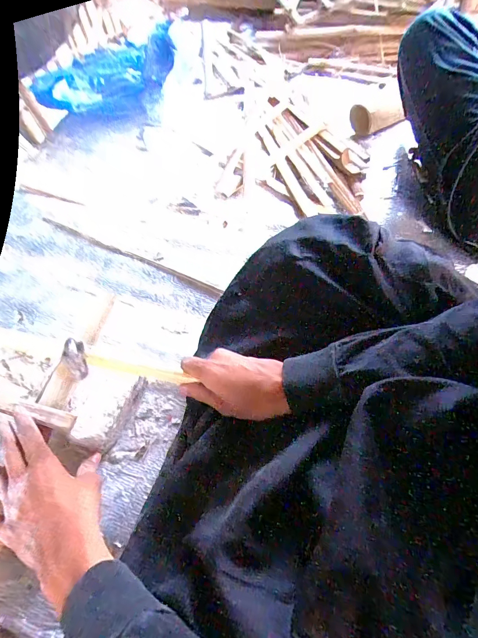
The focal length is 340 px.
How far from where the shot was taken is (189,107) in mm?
941

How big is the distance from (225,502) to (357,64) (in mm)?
1205

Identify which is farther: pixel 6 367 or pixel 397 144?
pixel 397 144

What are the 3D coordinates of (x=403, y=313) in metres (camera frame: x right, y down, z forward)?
(0.206, -0.007, 0.425)

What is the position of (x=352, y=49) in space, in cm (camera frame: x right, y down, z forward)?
(35.2, -83.5, 105.2)

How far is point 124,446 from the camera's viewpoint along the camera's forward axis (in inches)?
19.66

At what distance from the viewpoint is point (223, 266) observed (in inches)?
26.63

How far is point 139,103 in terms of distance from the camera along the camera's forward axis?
922 mm

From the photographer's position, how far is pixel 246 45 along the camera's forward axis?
1102 mm

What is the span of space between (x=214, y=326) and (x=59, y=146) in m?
0.73

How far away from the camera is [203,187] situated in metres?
0.80

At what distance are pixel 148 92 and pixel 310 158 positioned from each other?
0.48 meters

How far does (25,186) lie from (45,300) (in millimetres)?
354

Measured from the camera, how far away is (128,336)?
59.9 centimetres

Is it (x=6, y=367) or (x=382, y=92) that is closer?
(x=6, y=367)

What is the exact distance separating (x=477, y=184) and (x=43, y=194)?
2.967 feet

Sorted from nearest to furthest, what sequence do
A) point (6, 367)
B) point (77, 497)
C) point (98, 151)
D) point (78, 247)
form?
point (77, 497) → point (6, 367) → point (78, 247) → point (98, 151)

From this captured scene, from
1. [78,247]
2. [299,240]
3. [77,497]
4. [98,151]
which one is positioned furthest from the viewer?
[98,151]

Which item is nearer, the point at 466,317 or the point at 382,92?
the point at 466,317

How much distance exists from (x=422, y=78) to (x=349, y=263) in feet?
1.47

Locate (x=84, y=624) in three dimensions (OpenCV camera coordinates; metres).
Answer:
(-0.121, 0.239, 0.265)

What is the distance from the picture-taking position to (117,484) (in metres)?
0.47

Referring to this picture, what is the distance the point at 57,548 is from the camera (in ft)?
1.02
